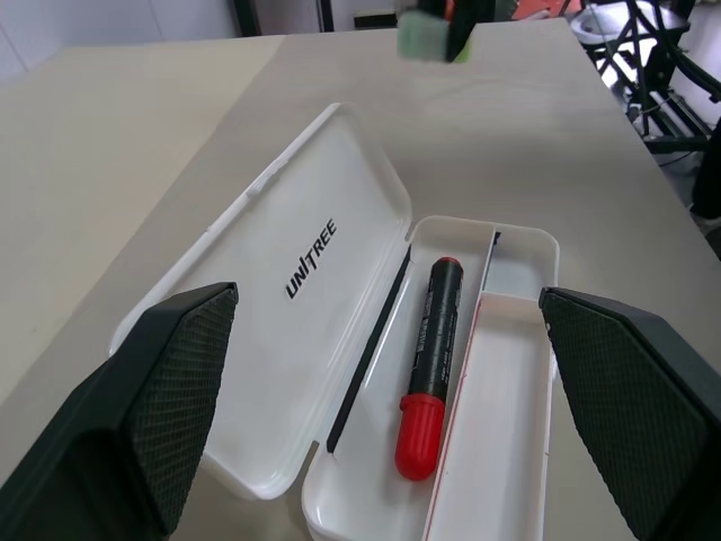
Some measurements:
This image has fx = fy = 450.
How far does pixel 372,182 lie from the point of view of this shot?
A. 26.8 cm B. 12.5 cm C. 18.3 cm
A
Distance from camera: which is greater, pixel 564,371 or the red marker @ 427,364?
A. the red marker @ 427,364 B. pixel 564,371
A
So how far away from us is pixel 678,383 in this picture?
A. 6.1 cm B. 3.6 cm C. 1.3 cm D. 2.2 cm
A
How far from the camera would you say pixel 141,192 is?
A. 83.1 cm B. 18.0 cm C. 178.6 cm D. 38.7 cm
D
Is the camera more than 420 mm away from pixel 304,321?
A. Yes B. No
B
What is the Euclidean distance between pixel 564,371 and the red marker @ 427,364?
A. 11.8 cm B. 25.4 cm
A
